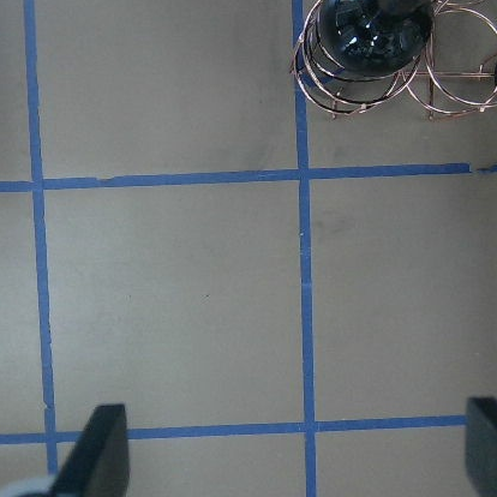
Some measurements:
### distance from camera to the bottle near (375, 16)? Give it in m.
0.319

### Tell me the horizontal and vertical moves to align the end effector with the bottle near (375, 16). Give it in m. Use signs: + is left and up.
(-0.059, 0.154)

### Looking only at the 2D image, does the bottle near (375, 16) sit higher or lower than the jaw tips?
higher

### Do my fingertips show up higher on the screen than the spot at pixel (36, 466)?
yes

